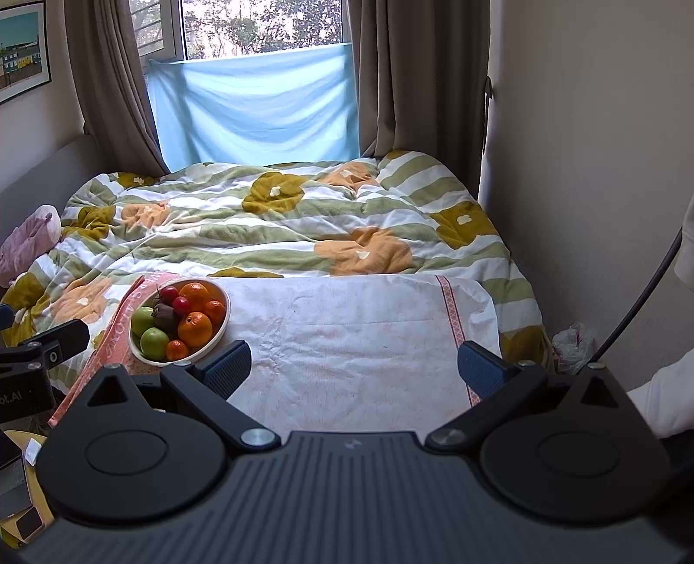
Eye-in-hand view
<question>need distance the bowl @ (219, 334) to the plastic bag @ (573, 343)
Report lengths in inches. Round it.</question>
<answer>35</answer>
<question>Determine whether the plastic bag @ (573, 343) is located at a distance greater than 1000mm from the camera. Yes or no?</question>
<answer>No</answer>
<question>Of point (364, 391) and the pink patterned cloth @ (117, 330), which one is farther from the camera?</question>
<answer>pink patterned cloth @ (117, 330)</answer>
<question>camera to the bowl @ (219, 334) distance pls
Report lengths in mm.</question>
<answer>459</answer>
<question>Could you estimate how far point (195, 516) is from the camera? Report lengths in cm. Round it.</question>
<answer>3</answer>
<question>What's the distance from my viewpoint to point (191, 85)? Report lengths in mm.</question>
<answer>1386</answer>
